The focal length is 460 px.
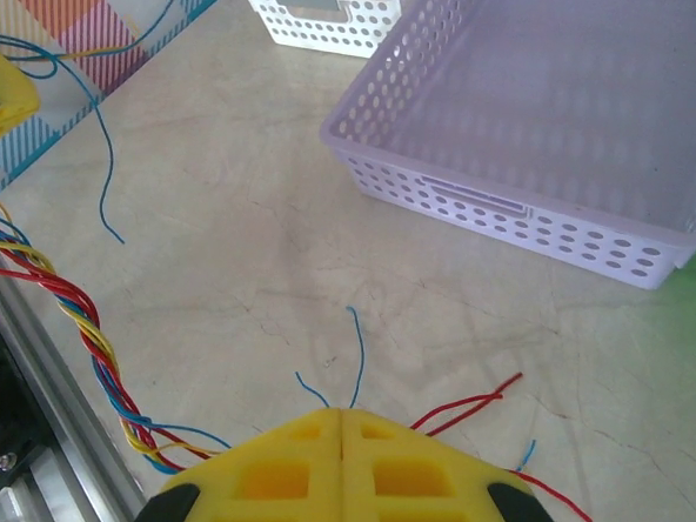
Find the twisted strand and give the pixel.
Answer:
[82, 316]

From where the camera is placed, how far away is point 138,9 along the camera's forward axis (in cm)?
64.2

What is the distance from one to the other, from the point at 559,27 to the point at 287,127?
10.98 inches

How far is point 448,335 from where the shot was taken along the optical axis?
0.330 m

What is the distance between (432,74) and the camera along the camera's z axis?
1.470 feet

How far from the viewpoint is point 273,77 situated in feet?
1.749

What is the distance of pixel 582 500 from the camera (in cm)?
26.3

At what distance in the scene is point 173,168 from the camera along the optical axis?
0.506 metres

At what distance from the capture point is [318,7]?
44.6cm

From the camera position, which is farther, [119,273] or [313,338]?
[119,273]

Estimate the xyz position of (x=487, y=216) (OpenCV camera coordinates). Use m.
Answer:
(0.097, -0.031, 0.326)

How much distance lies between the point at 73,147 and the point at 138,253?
238 mm

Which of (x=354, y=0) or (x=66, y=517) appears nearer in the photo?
(x=66, y=517)

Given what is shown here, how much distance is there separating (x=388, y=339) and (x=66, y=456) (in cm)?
28.2

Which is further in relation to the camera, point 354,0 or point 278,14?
point 278,14

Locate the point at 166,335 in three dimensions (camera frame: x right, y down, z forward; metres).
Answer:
(-0.160, 0.066, 0.400)

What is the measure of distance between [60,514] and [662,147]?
1.761 feet

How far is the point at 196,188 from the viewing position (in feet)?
1.572
